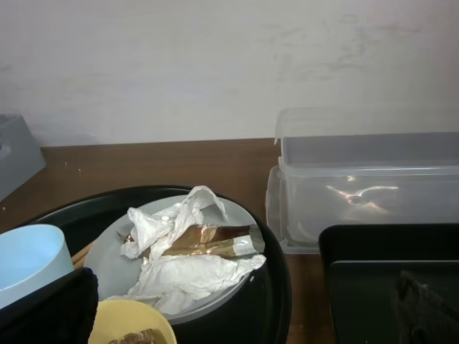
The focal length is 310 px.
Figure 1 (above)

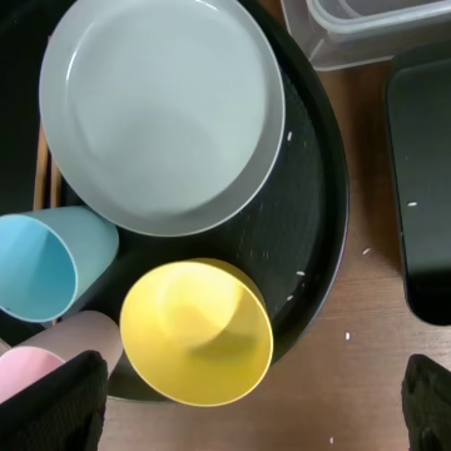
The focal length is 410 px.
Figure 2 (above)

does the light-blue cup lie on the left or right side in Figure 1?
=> left
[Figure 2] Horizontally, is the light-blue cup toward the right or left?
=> left
